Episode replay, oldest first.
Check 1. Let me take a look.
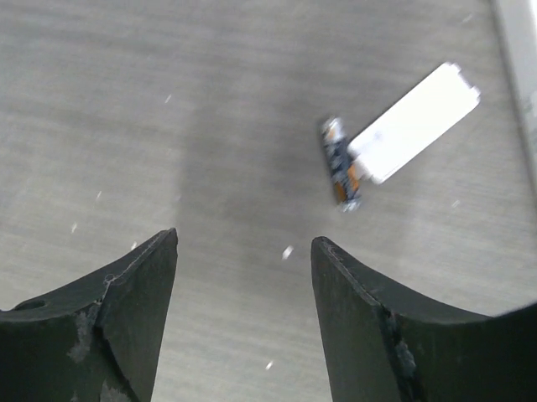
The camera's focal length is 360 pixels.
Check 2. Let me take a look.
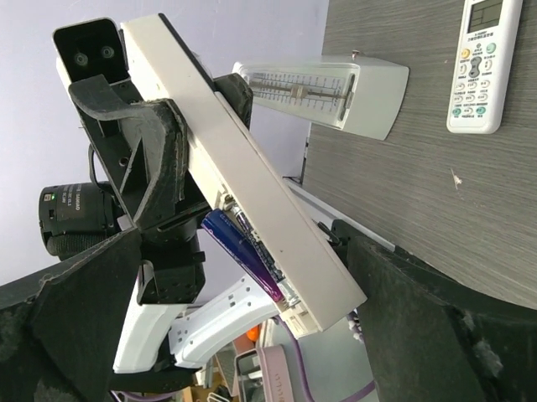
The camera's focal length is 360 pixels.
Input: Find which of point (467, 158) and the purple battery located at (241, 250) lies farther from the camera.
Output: Point (467, 158).
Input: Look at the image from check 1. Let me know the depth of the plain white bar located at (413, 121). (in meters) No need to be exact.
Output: ~0.17m.
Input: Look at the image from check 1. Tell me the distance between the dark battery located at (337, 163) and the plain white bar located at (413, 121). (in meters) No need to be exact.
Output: ~0.04m.
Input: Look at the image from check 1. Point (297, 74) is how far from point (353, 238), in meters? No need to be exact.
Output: ~0.08m.
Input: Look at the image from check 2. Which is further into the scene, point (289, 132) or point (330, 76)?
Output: Point (289, 132).
